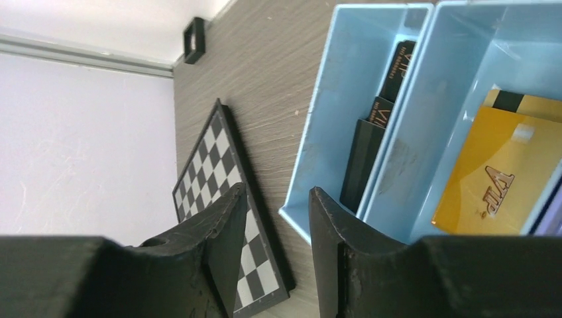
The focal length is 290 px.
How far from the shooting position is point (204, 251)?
0.070 meters

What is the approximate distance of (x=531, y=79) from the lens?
0.170 meters

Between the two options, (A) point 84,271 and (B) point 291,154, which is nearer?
(A) point 84,271

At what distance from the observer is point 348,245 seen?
2.81 inches

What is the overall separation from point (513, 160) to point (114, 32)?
69.8cm

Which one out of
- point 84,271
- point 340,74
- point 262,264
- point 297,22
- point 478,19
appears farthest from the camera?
point 262,264

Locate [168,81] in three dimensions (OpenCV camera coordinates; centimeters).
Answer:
(-31.4, -21.7, 78.6)

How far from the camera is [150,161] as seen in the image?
29.16 inches

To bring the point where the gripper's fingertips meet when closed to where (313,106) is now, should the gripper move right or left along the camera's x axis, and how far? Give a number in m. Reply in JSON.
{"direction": "right", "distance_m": 0.027}

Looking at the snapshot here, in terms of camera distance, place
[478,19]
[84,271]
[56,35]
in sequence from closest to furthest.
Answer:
[84,271]
[478,19]
[56,35]

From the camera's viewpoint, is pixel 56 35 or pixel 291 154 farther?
pixel 56 35

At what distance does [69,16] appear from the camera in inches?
20.71

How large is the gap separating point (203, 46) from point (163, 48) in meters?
0.171

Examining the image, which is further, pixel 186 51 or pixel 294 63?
pixel 186 51

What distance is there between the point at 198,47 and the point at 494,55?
19.80 inches

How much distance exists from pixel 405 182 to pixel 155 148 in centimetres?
69.8

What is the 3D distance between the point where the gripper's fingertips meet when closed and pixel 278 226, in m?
0.239

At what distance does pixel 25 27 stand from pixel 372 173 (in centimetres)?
72.7

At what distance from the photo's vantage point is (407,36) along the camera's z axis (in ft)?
0.733

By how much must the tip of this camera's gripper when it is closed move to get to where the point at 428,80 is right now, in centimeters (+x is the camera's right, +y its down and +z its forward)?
(8.7, -6.2, 1.3)

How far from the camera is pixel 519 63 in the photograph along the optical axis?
0.572 ft

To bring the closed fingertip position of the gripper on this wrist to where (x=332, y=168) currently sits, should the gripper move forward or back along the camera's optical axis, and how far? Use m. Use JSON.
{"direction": "forward", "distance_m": 0.109}

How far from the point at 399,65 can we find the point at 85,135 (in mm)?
703

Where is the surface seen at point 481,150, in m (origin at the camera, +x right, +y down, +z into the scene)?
(0.129, -0.006, 0.185)

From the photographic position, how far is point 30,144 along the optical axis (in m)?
0.600

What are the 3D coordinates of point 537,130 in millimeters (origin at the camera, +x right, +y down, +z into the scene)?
(146, -17, 162)

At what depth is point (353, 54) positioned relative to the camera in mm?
219
